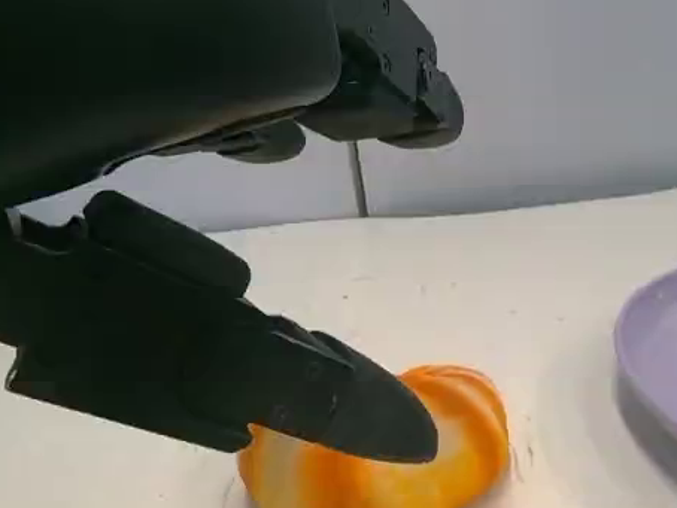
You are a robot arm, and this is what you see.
1. dist the spot at pixel (585, 3) to the spot at pixel (278, 209)? (Unit: cm)
31.1
2. Is distance camera to the spot at pixel (278, 209) smaller than 40 centimeters? Yes or no?
No
3. For this image, determine the depth of the spot at pixel (549, 397). (Unit: cm)
27.6
4. Measure the straight-line distance from the spot at pixel (419, 181) to the spot at pixel (549, 397). (Unit: cm)
28.3
5. Which one's nearer, the spot at pixel (585, 3) or the spot at pixel (419, 181)?
spot at pixel (585, 3)
6. How far back is the spot at pixel (403, 181) relative to the spot at pixel (631, 434), as seen by the camera? (Unit: cm)
28.3
